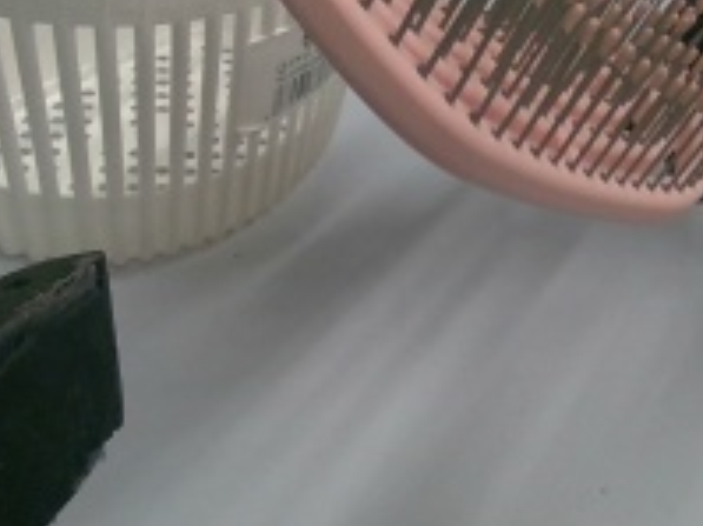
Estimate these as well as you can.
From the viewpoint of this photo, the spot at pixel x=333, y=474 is twenty centimetres away.
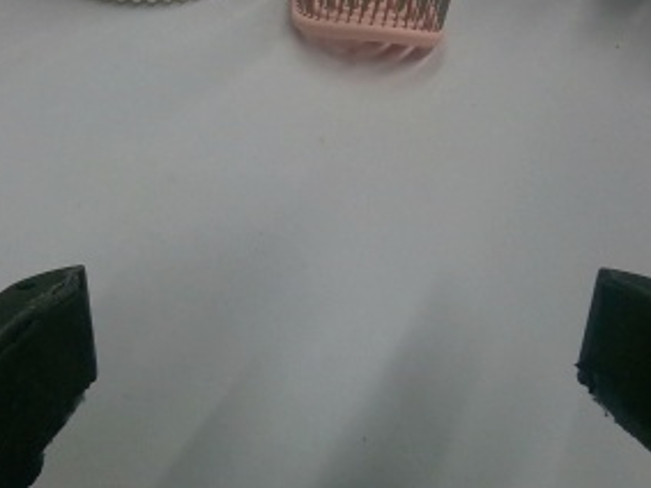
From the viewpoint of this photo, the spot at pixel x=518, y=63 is twenty-five centimetres away.
